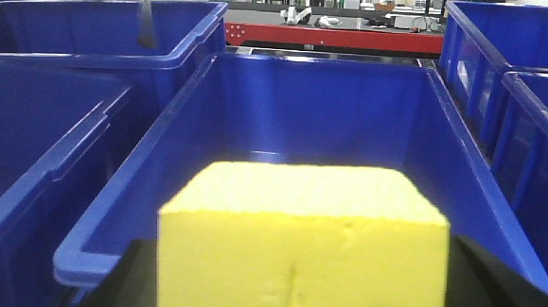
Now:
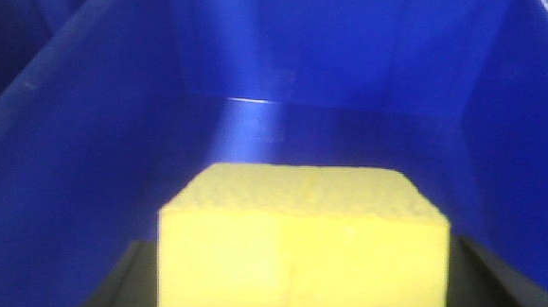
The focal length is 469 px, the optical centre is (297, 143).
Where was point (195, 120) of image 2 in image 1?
hidden
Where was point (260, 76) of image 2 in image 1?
[274, 136]
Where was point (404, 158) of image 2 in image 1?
hidden
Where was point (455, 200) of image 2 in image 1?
hidden
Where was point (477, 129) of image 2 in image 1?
[413, 168]
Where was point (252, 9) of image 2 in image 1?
[270, 93]
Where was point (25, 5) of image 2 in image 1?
[147, 84]
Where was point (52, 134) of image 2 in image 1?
[172, 141]
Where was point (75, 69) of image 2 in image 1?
[182, 112]
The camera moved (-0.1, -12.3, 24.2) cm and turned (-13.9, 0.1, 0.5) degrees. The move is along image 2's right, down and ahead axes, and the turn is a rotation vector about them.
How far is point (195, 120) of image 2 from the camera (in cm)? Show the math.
Match in image 1: hidden, so can't triangulate
Depth ~ 49.4 cm
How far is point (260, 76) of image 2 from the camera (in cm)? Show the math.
Match in image 1: (274, 136)
Lens distortion: small
Corrected for the turn = (274, 136) rotated by (13.9, -0.1, -0.5) degrees = (272, 20)
Disparity in y = 20 - 76 = -56 px
Pixels from centre = 20 - 143 = -123 px
Depth = (focal length * move down - pixels from centre * move ahead) / disparity = (469 * (-12.3) - (-123) * 24.2) / (-56) = (-5768.7 - (-2976.6)) / (-56) = -2792.1 / (-56) = 49.9 cm
